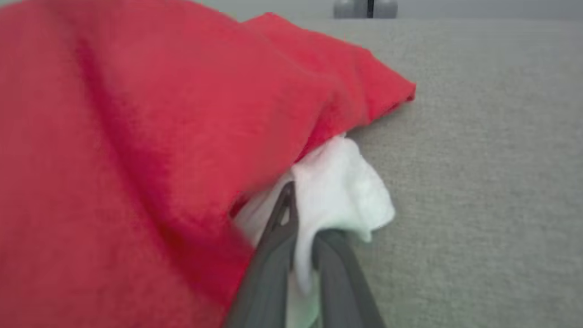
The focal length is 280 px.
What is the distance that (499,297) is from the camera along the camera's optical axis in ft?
0.309

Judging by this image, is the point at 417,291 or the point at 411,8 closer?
the point at 417,291

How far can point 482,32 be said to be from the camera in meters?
0.197

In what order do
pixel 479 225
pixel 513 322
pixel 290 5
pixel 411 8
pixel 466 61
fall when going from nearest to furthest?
pixel 513 322
pixel 479 225
pixel 466 61
pixel 411 8
pixel 290 5

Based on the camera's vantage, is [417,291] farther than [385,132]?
No

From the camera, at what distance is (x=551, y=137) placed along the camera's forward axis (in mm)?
129

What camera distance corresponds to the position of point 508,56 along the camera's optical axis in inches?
6.83

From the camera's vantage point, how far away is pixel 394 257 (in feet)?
0.358

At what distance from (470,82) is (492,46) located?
0.167 feet

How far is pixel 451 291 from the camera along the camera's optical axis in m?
0.098

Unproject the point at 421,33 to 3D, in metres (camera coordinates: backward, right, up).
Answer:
(-0.208, 0.100, 0.101)

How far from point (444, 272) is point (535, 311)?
0.109 feet

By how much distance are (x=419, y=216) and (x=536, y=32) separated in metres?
0.189

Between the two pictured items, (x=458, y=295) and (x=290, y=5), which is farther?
(x=290, y=5)

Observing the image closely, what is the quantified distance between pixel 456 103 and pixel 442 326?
0.118 metres

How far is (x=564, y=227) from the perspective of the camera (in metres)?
0.103

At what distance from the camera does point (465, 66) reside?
0.564 feet

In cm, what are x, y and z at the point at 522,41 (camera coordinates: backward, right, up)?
(-18.3, 16.4, 8.8)

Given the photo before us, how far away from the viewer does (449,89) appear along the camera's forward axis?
16.0 cm

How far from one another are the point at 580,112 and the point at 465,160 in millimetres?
77

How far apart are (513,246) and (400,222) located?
45 mm

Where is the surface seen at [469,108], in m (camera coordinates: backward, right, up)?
(-0.148, 0.100, 0.031)

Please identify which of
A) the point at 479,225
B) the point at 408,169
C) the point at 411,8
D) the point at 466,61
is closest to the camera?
the point at 479,225
